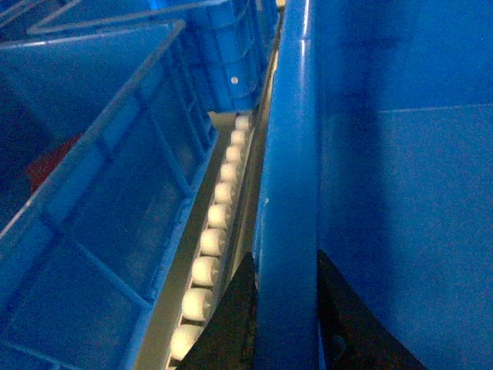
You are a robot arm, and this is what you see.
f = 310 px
Question: Let's figure out how wide the white roll at (206,266) is.
Answer: About 0.028m across.

Question: Please determine how far apart the white roll at (206,266) and the blue crate at (88,248) are.
Answer: I get 0.134m.

Question: The white roll at (206,266) or the blue crate at (88,248): which one is farther away from the camera?
Answer: The white roll is further.

